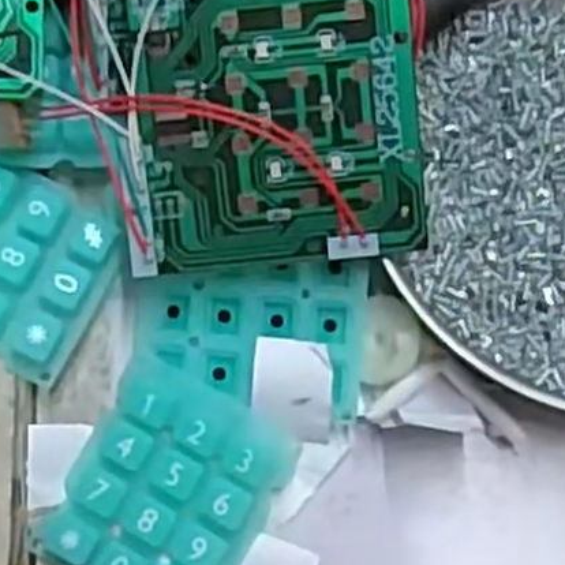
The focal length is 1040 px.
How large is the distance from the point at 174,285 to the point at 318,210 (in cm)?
4.6

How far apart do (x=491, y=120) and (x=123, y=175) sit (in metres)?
0.104

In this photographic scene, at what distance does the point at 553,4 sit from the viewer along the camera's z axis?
302mm

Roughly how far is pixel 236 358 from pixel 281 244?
0.109 ft

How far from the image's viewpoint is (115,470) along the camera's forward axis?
0.264 m

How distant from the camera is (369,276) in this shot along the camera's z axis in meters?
0.270

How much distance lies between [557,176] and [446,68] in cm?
4.3

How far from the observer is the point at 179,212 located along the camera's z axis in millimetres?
258

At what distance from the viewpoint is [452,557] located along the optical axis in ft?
0.870

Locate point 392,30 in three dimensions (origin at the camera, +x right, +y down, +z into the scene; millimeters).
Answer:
(26, -60, 250)

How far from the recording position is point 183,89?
254mm

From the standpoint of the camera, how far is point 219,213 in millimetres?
258

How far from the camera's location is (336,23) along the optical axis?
25.0cm

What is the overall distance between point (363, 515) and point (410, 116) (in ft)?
0.336

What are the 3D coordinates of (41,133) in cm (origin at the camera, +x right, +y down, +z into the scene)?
(-6.3, -3.9, 27.4)

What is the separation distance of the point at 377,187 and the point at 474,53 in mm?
64

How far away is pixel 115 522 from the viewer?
26.2cm

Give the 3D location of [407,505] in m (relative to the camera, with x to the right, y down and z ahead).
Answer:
(0.033, 0.058, 0.269)
